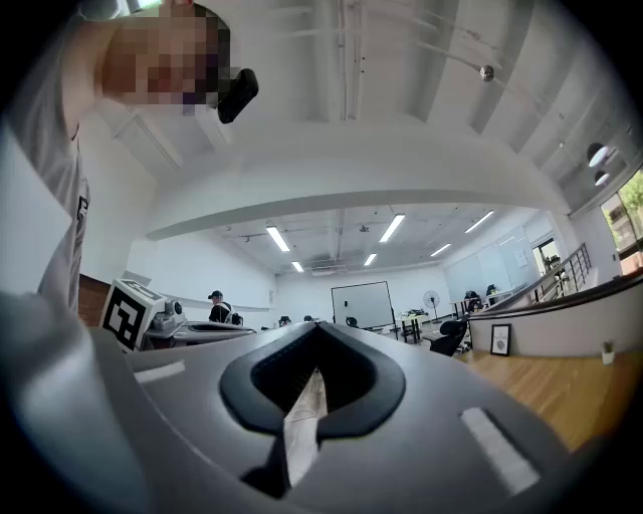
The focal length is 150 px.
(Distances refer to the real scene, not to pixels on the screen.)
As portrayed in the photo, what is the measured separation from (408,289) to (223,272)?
6.666 m

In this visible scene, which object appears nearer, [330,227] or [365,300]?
[365,300]

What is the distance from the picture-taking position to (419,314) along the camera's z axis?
151.91 inches

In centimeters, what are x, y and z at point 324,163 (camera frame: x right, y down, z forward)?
(3.0, -89.7, 135.9)

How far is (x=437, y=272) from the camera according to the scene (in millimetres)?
5741

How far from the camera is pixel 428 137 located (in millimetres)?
1535

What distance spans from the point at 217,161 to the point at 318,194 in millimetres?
1503

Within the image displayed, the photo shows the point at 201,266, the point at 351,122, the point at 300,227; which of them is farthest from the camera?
the point at 300,227

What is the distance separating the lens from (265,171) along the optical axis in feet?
4.516

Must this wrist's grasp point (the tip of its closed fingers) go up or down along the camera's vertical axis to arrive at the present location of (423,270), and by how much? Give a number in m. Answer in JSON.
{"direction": "down", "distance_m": 0.656}

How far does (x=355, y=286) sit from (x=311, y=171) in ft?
8.170

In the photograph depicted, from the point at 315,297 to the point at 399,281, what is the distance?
353.2 centimetres

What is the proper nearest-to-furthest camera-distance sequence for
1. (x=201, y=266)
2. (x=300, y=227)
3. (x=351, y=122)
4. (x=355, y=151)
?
(x=355, y=151) < (x=351, y=122) < (x=201, y=266) < (x=300, y=227)

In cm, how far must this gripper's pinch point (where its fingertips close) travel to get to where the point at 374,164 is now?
164.1

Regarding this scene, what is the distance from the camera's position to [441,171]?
128.9 centimetres

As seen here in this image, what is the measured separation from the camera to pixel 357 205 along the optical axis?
54.78 inches

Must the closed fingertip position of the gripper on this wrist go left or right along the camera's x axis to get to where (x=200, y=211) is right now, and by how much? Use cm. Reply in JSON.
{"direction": "left", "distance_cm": 120.9}

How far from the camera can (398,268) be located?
20.016 ft

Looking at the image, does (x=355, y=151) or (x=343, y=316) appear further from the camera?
(x=343, y=316)

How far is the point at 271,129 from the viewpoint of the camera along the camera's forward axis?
1.683 meters

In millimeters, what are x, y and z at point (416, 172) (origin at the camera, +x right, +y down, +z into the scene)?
(968, -836, 1283)

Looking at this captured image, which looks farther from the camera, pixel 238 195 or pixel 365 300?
pixel 365 300

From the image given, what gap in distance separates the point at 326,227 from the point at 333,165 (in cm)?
286.5

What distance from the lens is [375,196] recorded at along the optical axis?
1.280 meters

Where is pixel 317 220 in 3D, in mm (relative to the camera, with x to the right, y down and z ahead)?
(-78, -886, 3880)

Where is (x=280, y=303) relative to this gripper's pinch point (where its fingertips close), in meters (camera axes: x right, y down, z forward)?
(-1.618, 1.944, 5.769)

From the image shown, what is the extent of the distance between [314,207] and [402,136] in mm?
1556
